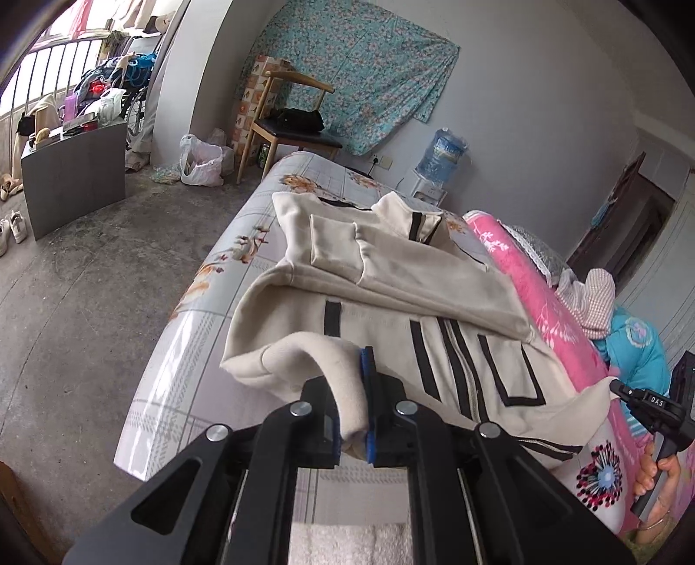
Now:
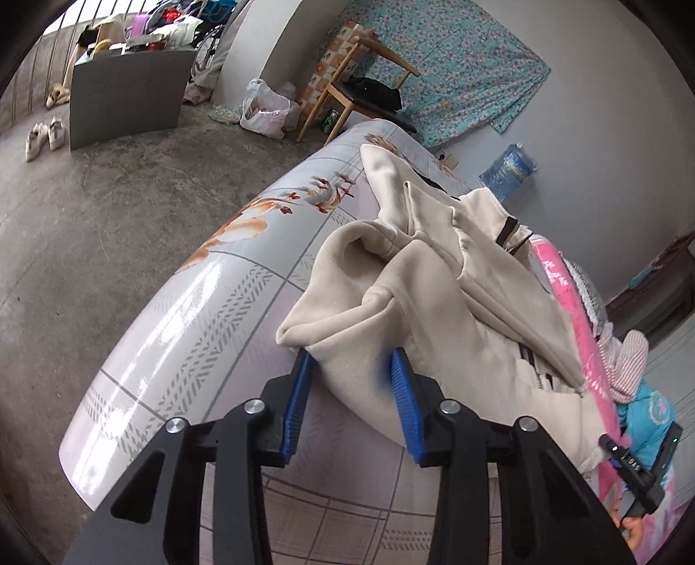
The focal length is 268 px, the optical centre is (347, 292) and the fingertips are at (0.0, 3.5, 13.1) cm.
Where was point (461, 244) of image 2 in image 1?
[362, 252]
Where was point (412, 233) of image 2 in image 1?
[312, 259]
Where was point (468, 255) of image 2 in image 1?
[369, 260]
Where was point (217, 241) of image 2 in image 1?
[181, 304]
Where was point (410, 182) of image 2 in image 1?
[314, 215]
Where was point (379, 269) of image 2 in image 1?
[291, 295]
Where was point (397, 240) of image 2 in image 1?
[295, 271]
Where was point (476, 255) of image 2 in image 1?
[378, 257]
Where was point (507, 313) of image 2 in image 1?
[415, 296]
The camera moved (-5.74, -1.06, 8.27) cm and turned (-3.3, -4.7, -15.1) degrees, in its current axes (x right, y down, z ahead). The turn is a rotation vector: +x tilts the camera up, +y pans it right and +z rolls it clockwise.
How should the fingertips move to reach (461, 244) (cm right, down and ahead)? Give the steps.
Same point in image 1: (362, 252)
Lens distortion: too large to triangulate
Depth by eye ≈ 26.2 cm
Right of the camera ≈ 12.1 cm
Down from the camera ≈ -5.1 cm
Offset = (right, down, depth) - fingertips = (12.1, -5.1, 26.2) - (0.0, 3.5, 13.1) = (12.1, -8.6, 13.1) cm
If I closed now, would that point be between the fingertips? no
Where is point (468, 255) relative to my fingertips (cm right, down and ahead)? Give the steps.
Same point in image 1: (369, 260)
Lens distortion: too large to triangulate
Depth by eye ≈ 25.4 cm
Right of the camera ≈ 12.5 cm
Down from the camera ≈ -3.8 cm
Offset = (right, down, depth) - fingertips = (12.5, -3.8, 25.4) - (0.0, 3.5, 13.1) = (12.5, -7.3, 12.3) cm
If I closed now, would that point be between the fingertips? no
